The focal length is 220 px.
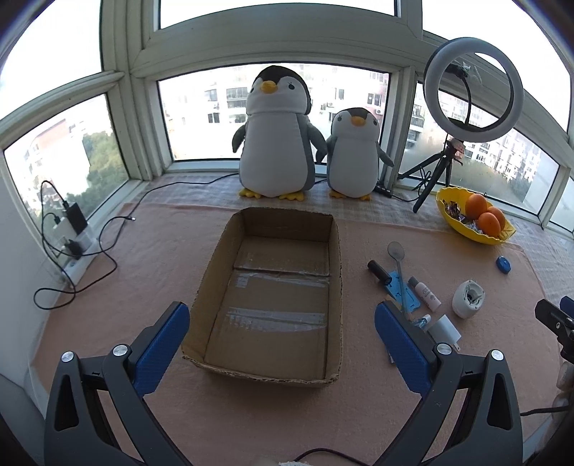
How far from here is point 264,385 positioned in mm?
226

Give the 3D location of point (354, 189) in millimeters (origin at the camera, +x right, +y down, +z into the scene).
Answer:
(165, -114, 485)

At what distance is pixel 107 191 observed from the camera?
488 millimetres

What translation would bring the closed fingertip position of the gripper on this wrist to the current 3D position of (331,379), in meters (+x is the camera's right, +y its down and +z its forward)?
(0.048, 0.102, 0.049)

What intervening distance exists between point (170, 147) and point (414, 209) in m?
0.74

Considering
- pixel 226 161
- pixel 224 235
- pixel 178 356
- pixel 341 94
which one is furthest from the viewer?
pixel 226 161

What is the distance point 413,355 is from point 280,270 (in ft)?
0.95

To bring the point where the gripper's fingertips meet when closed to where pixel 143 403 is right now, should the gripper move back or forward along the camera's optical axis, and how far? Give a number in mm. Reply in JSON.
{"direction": "back", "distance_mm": 88}

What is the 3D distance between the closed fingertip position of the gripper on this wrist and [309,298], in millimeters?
194

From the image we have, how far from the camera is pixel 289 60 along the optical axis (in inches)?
15.45

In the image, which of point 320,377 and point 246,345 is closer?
point 320,377

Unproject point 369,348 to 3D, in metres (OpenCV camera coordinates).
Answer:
(0.117, 0.147, 0.255)

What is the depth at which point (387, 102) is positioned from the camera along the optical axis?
1.398 feet

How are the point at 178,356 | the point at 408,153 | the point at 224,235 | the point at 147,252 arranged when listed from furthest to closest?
the point at 408,153, the point at 147,252, the point at 224,235, the point at 178,356

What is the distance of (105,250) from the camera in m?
0.38

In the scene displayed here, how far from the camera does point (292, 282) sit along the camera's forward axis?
33.2 centimetres

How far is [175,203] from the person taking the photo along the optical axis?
507 mm

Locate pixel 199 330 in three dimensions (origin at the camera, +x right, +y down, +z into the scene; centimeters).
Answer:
(-10.2, 11.2, 24.1)

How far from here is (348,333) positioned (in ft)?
0.90

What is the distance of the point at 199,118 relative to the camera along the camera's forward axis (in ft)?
1.77

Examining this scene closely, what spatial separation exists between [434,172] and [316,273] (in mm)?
391

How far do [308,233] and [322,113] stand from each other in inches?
12.73

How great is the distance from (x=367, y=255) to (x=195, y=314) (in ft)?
0.98

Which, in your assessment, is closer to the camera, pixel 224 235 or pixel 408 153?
pixel 224 235

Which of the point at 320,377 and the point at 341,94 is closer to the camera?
the point at 320,377

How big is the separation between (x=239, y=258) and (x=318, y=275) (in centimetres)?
13.3

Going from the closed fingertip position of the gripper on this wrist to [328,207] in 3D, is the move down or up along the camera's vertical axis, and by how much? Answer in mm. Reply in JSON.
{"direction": "up", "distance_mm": 106}
